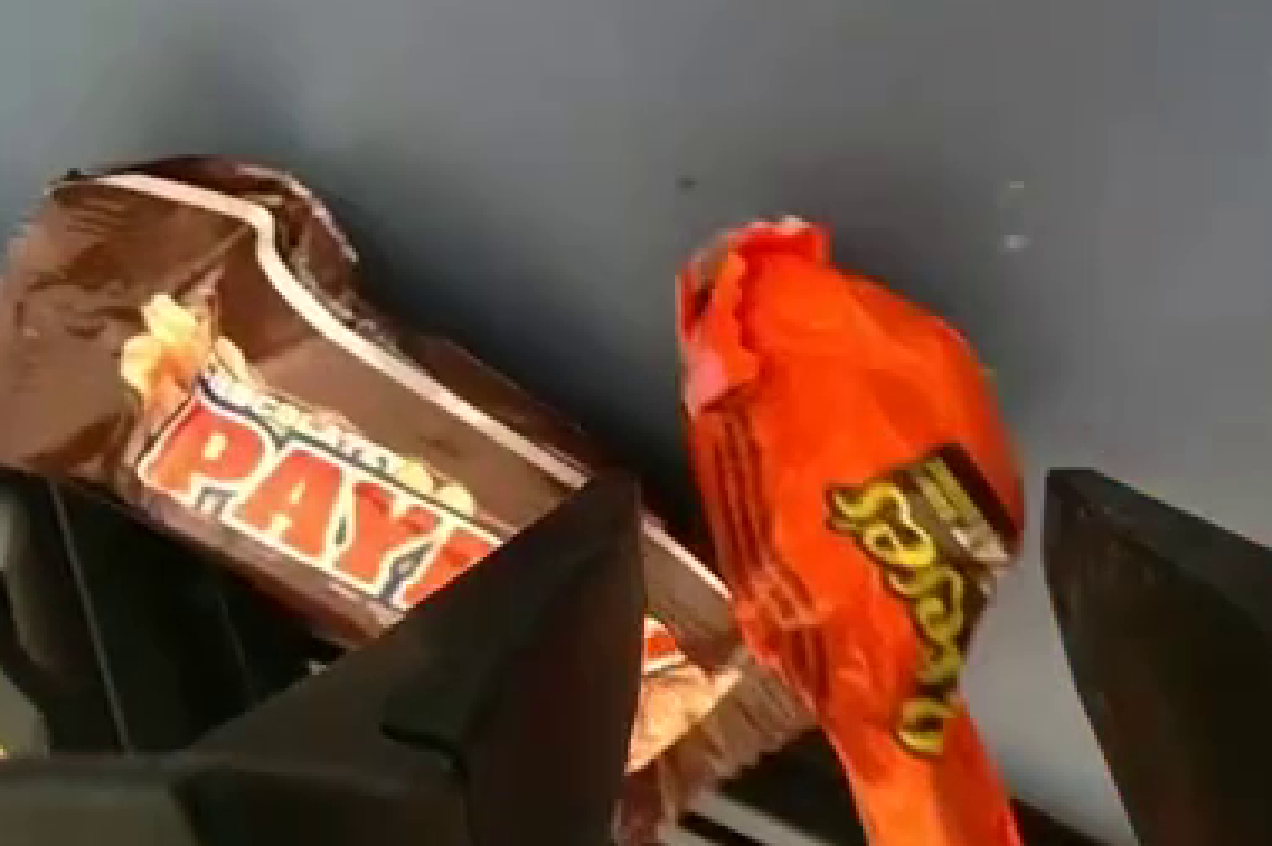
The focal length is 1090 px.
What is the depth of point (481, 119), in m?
0.10
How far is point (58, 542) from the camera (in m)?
0.12
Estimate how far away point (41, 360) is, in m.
0.11
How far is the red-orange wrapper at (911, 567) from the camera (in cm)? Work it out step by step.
Actual size ≈ 2.5 cm
Opposite edges: (738, 611), (1018, 541)
Apparent size = √((1018 − 738)² + (611 − 541)²) = 289 px
Distance from the camera = focal length × actual size / apparent size = 1090 × 2.5 / 289 = 9.4 cm
